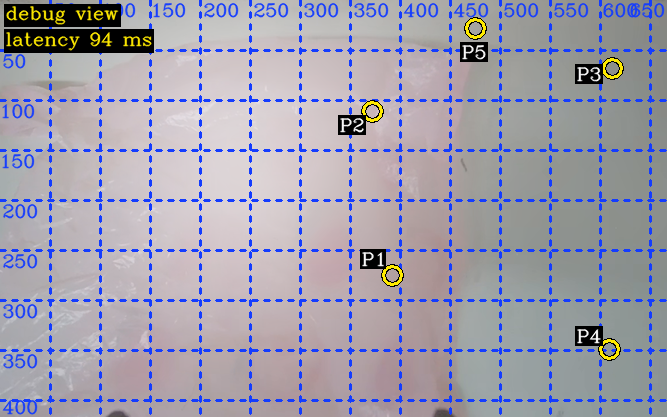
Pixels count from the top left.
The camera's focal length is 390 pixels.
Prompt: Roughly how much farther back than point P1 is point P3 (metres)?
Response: 0.081 m

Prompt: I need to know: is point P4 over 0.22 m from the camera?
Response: yep

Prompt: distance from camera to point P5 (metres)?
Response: 0.423 m

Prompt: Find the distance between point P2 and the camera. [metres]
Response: 0.382 m

